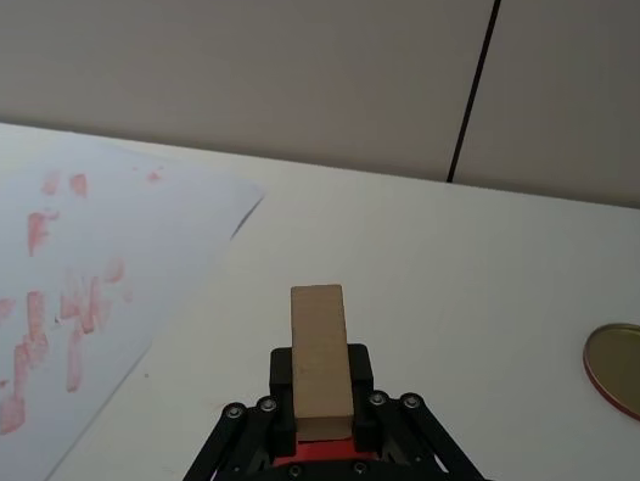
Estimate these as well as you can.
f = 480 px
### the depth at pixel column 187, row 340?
28.7 cm from the camera.

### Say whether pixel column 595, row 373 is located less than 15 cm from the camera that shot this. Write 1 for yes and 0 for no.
0

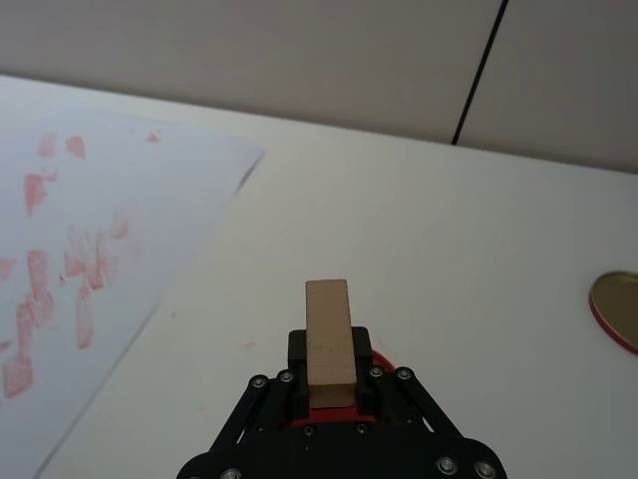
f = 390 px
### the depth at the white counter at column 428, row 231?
27.7 cm from the camera.

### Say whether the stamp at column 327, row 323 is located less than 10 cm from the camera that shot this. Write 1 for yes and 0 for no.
0

